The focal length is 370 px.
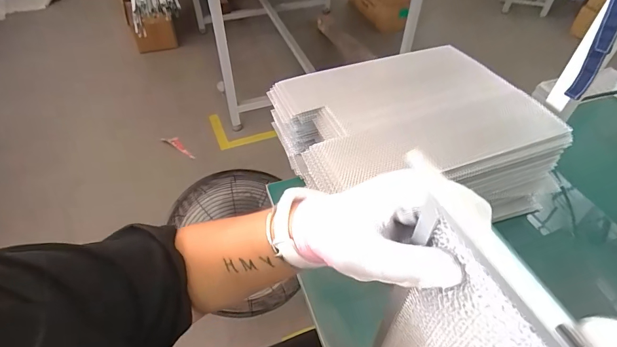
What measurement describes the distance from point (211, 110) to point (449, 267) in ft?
5.629

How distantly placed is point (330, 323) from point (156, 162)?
1.384 meters

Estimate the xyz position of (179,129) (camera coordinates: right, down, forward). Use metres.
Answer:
(-0.617, -0.208, 1.743)

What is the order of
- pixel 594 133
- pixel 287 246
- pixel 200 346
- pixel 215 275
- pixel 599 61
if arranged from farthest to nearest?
pixel 200 346 > pixel 594 133 > pixel 599 61 > pixel 215 275 > pixel 287 246

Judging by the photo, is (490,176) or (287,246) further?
(490,176)

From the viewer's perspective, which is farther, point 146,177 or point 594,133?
point 146,177

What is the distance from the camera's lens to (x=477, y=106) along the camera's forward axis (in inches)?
21.01

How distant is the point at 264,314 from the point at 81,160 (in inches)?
46.09

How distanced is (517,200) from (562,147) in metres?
0.107

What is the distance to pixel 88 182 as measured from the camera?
170.2cm

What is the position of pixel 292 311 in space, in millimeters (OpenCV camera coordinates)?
(-51, 438, 1162)

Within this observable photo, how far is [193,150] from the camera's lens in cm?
176.8

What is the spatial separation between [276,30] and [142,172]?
128.3cm

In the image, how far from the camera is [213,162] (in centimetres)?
178.9

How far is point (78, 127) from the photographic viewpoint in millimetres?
1653

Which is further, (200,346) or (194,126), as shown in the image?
(194,126)

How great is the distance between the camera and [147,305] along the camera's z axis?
311 millimetres

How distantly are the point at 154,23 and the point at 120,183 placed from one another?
107.8cm

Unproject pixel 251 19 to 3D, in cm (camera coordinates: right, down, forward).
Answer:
(-38.5, -103.7, 245.7)

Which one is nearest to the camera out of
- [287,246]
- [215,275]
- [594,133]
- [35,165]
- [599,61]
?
[287,246]

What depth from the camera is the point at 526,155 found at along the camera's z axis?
19.24 inches

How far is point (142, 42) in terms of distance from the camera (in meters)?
2.403

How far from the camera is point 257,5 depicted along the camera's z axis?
2.438 metres
